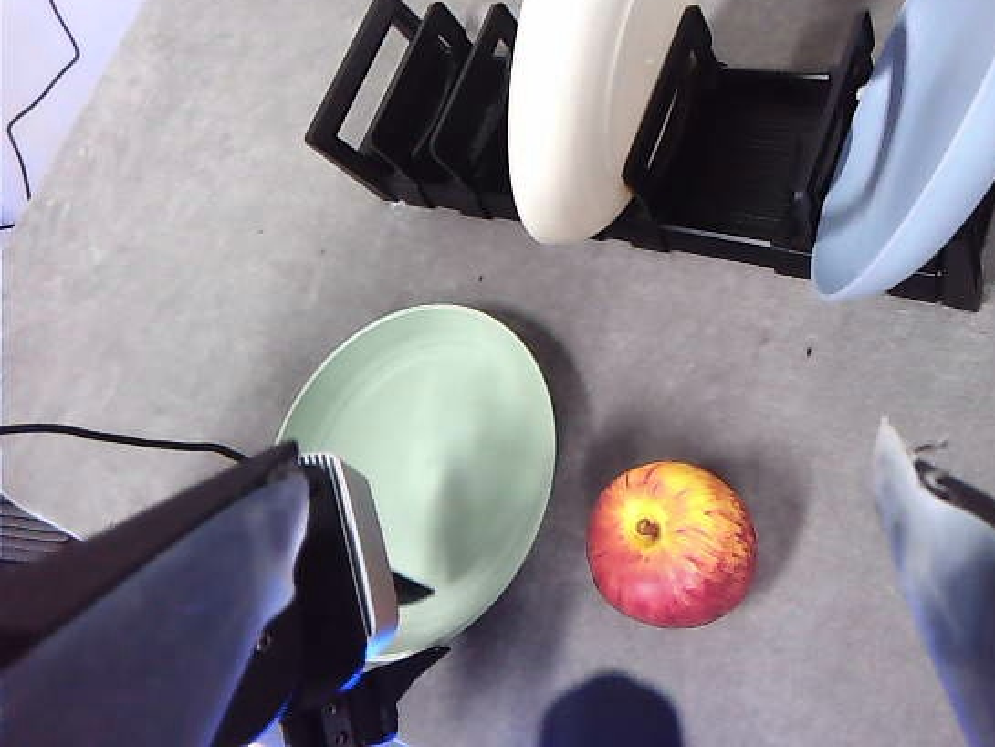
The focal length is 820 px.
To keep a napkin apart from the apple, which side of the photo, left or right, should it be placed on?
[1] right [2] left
2
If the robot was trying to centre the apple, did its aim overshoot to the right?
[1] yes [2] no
2
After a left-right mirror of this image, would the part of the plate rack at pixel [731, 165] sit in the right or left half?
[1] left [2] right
1
